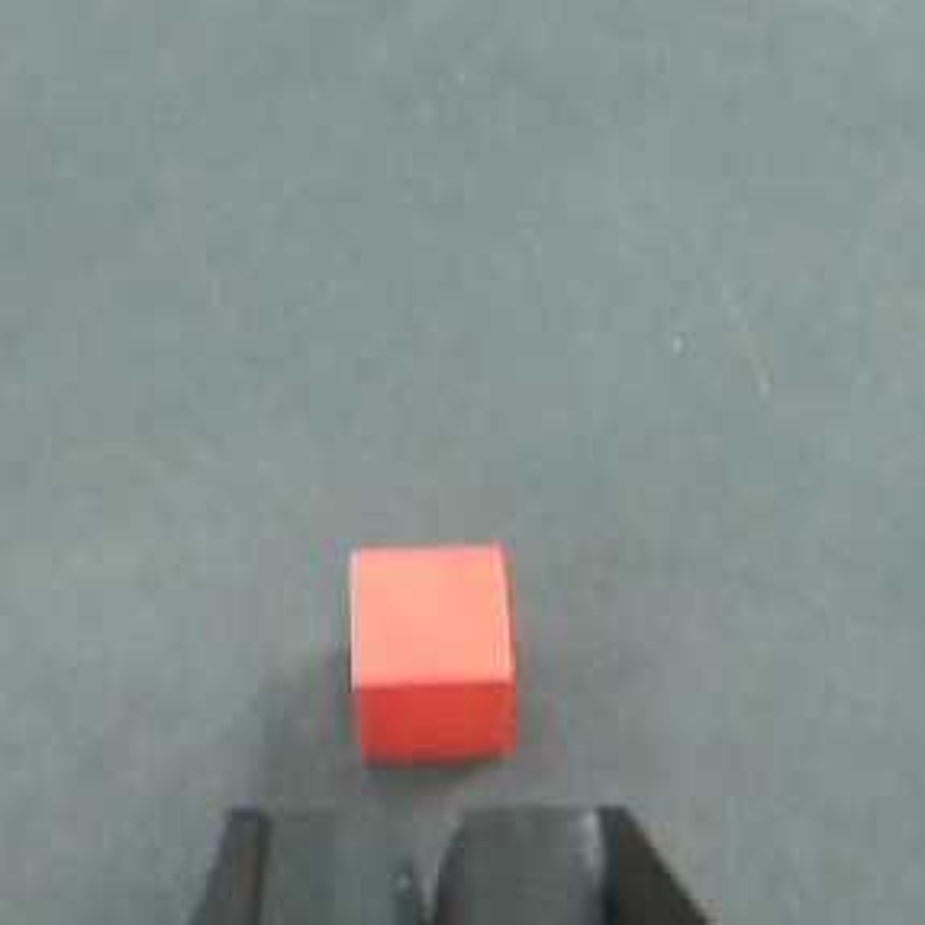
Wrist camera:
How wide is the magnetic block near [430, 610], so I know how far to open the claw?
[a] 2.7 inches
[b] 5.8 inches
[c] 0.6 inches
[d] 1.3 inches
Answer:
[d] 1.3 inches
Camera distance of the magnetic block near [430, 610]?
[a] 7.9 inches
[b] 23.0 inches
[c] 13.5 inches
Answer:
[c] 13.5 inches
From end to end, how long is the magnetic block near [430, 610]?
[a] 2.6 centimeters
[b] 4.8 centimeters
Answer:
[b] 4.8 centimeters
